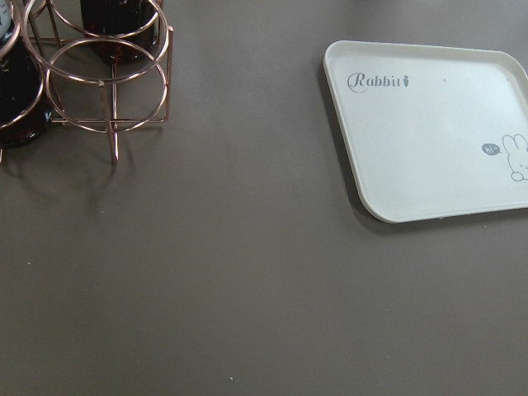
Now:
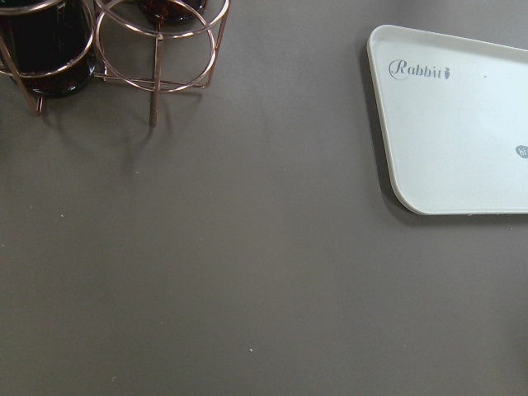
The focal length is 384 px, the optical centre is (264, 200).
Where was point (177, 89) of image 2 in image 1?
[134, 127]
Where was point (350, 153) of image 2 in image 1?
[315, 169]
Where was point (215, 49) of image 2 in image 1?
[167, 85]
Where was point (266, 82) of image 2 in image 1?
[226, 109]
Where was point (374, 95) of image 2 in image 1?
[335, 110]
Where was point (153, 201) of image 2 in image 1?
[119, 239]
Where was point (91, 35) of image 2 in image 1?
[40, 86]
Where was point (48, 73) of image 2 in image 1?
[3, 126]
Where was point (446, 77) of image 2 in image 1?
[406, 85]
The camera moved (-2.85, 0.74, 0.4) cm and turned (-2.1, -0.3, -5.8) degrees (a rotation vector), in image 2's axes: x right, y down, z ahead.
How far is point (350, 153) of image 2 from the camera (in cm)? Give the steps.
Same point in image 1: (315, 169)
Lens distortion: small
With the camera's turn undone = (315, 169) rotated by (2.1, 0.3, 5.8) degrees = (321, 160)
Shift in x = 321 - 350 = -29 px
Pixels from centre = 321 - 264 = 57 px
Depth = (focal length * move right - pixels from centre * move ahead) / shift = (384 * (-2.85) - 57 * 0.4) / (-29) = (-1094.4 - 22.8) / (-29) = -1117.2 / (-29) = 38.5 cm
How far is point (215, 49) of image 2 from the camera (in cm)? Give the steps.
Same point in image 1: (167, 85)
Lens distortion: small
With the camera's turn undone = (167, 85) rotated by (2.1, 0.3, 5.8) degrees = (181, 60)
Shift in x = 181 - 215 = -34 px
Pixels from centre = 181 - 264 = -83 px
Depth = (focal length * move right - pixels from centre * move ahead) / shift = (384 * (-2.85) - (-83) * 0.4) / (-34) = (-1094.4 - (-33.2)) / (-34) = -1061.2 / (-34) = 31.2 cm
